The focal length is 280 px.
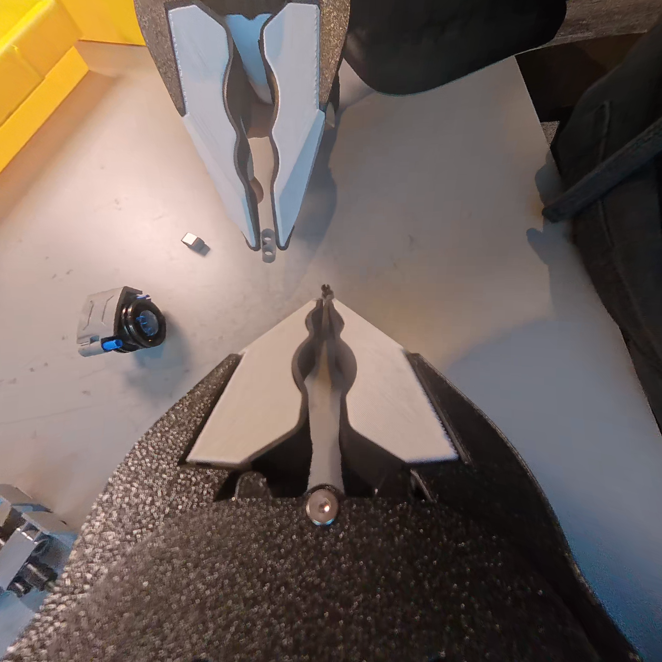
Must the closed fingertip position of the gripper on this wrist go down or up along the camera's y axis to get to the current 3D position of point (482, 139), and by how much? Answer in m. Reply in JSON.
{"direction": "up", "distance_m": 0.128}

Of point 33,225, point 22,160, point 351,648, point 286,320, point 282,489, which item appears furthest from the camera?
point 22,160

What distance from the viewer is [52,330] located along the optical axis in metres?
0.197

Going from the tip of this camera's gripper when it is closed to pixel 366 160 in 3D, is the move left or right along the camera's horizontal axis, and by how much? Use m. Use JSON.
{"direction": "right", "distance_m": 0.027}

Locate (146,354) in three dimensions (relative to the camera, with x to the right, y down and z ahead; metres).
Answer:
(-0.122, 0.016, 0.184)

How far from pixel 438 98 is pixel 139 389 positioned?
310 millimetres

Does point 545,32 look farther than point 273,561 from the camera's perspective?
Yes

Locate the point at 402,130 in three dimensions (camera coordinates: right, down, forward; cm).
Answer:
(5.7, -15.8, 21.8)

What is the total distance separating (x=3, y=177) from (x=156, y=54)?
0.257 meters

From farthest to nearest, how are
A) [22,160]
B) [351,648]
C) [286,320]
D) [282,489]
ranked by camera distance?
[22,160]
[282,489]
[286,320]
[351,648]

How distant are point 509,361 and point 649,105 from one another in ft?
0.442

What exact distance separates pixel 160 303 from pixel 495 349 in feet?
0.717

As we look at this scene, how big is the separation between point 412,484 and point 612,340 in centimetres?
17.0

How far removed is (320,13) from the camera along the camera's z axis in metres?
0.121

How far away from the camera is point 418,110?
0.223m

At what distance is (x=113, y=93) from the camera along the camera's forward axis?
274 millimetres

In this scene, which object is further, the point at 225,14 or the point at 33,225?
the point at 33,225

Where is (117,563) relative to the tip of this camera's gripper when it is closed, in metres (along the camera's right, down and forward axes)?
(-0.036, 0.054, -0.105)

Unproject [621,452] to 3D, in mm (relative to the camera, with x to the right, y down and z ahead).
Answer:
(143, 60, 137)

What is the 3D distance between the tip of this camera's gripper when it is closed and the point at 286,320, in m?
0.043

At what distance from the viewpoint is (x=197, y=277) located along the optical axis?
0.198 meters

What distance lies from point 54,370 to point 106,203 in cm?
13.9

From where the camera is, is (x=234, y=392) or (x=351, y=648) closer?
(x=351, y=648)

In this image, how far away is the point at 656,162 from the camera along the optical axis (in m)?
0.126

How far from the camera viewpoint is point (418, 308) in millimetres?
173

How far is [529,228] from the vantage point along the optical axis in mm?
181

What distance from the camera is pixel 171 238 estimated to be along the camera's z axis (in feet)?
0.693
